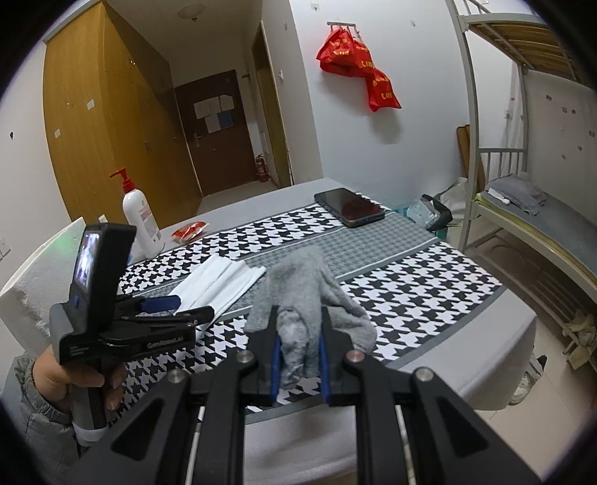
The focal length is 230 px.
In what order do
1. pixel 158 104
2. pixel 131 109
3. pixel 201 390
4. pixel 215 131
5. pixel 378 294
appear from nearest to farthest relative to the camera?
pixel 201 390, pixel 378 294, pixel 131 109, pixel 158 104, pixel 215 131

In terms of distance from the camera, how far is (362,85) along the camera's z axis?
1111mm

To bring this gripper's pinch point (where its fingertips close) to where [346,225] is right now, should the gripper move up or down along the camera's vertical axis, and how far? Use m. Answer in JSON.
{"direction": "up", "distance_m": 0.083}

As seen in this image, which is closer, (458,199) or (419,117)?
(419,117)

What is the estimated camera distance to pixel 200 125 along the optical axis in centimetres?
304.3

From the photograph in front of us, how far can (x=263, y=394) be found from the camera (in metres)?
0.06

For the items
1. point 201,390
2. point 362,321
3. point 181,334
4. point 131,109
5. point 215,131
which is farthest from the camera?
point 215,131

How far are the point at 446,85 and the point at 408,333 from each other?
2.09 m

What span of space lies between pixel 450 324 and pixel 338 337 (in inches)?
6.36

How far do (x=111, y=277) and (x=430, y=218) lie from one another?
5.437 feet

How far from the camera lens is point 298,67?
105.9 cm

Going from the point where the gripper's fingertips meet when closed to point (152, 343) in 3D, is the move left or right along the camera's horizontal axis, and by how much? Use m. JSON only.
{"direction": "left", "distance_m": 0.114}

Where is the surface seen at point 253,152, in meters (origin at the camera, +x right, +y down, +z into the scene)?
(-0.764, -1.718, 3.530)

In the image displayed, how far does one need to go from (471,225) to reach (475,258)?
16.37 inches

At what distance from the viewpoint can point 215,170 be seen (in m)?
3.50

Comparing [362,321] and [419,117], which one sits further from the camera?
[419,117]

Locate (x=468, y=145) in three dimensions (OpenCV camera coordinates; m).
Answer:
(1.511, -0.970, 1.454)

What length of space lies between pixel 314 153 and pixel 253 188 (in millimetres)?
2205

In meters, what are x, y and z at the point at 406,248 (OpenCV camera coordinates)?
(0.149, -0.008, 0.293)

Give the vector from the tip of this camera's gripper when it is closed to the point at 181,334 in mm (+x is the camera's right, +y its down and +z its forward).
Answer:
(-99, 30, 36)

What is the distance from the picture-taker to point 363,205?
0.40 meters

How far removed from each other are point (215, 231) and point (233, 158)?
3.53m

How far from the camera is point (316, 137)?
1.25 m

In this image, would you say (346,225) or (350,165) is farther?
(350,165)

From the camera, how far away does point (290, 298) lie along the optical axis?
0.11 m

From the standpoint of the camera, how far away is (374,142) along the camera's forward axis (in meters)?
1.33

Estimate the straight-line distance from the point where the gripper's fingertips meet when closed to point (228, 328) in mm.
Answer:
136
